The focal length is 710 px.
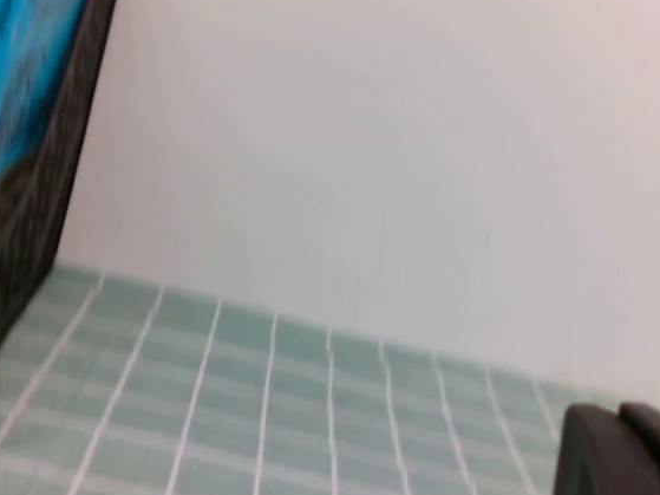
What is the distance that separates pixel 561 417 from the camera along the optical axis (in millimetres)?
540

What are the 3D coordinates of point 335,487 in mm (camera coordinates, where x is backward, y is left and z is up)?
(-395, -3, -133)

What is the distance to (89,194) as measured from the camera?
510 millimetres

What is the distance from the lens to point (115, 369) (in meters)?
0.43

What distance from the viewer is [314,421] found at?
44.4cm

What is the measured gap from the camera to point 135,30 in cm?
46.8

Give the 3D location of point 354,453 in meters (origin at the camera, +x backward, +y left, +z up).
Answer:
(-0.428, -0.015, -0.124)

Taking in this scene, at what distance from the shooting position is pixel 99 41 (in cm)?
45.4

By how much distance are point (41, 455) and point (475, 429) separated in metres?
0.28

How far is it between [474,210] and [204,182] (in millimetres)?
198

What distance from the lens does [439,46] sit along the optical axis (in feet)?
1.57

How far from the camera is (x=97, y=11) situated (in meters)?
0.43

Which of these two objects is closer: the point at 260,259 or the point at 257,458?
the point at 257,458

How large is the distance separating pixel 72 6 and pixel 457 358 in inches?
14.85

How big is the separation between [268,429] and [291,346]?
9.9cm

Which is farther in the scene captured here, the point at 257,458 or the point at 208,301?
the point at 208,301
